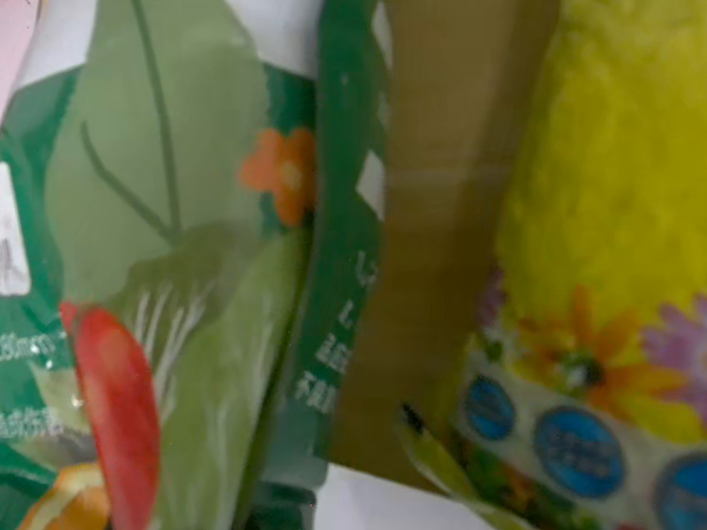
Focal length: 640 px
Say the depth of pixel <549, 270>. Report lengths in m. Answer in a sentence. Answer: From the lens, pixel <549, 270> is about 0.100 meters away.
From the camera, how far is pixel <153, 514> in m? Answer in a sentence. Answer: The distance from the camera to pixel <153, 514> is 0.077 meters.
Estimate the camera's range to pixel <221, 519>. Report lengths in m. Answer in a sentence. Answer: The camera is separated from pixel <221, 519> by 0.080 meters.
How far from the camera would you say the green fertilizer bag at <159, 185> is in m? Answer in a sentence. Answer: Measured from the camera, the green fertilizer bag at <159, 185> is 0.081 meters away.
Which is closer to the camera if you compare pixel <4, 17> and pixel <317, 162>? Answer in a sentence. Answer: Depth-wise, of pixel <4, 17> and pixel <317, 162>, the nearer is pixel <317, 162>.
Straight-line distance, the green fertilizer bag at <159, 185> to pixel <317, 162> in m? Answer in a sentence. Answer: The segment joining the green fertilizer bag at <159, 185> and pixel <317, 162> has a length of 0.022 meters.
Can you measure pixel <4, 17> to pixel <549, 270> in m? Answer in a sentence. Answer: The actual distance between pixel <4, 17> and pixel <549, 270> is close to 0.334 meters.
